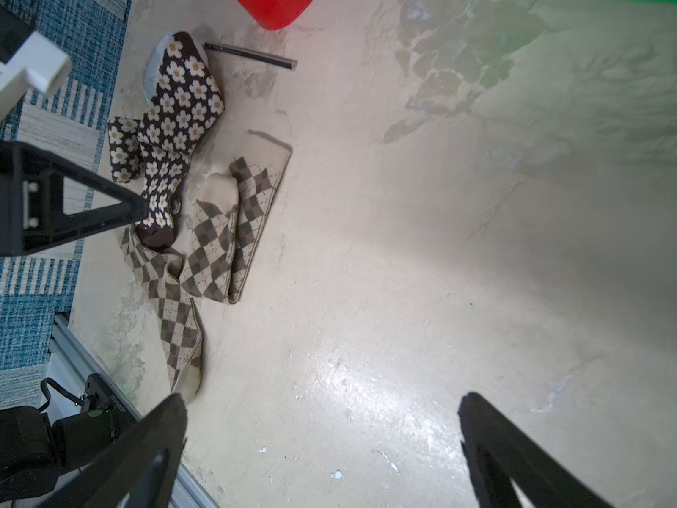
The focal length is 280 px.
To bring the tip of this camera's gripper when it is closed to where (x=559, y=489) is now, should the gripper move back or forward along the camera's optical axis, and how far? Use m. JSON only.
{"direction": "back", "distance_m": 0.033}

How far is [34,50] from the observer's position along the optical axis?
183 mm

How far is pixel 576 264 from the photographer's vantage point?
0.173 m

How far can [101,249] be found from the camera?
482mm

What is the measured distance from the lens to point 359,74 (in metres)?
0.253

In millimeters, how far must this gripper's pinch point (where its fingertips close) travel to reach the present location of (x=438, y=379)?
134

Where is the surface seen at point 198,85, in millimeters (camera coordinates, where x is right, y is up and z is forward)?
(-165, 185, 325)

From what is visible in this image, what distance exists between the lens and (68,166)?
0.188m

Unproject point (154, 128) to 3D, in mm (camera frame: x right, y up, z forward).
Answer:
(-236, 150, 350)

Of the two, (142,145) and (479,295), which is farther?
(142,145)

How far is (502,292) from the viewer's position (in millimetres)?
189

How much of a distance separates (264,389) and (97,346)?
382 millimetres

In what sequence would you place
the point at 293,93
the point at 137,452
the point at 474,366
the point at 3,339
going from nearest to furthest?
the point at 137,452 → the point at 474,366 → the point at 293,93 → the point at 3,339

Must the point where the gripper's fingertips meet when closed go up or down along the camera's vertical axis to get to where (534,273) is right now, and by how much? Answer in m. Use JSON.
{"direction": "up", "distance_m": 0.039}

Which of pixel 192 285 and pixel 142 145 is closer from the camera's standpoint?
pixel 192 285

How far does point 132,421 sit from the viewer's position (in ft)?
1.265

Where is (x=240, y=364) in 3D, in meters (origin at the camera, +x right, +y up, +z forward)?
(-0.104, -0.109, 0.296)

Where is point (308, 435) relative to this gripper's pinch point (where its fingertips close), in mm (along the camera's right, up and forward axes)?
(-22, -98, 154)

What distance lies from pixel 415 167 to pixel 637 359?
0.162 metres

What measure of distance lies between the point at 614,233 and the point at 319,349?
209 mm

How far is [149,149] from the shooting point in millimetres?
377

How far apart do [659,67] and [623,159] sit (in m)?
0.047

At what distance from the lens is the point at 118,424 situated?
15.19 inches

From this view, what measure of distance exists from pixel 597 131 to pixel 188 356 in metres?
0.394

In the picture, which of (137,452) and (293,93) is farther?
(293,93)

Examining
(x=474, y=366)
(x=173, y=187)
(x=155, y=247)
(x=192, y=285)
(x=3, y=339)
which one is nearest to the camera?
(x=474, y=366)

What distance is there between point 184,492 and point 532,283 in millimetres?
409
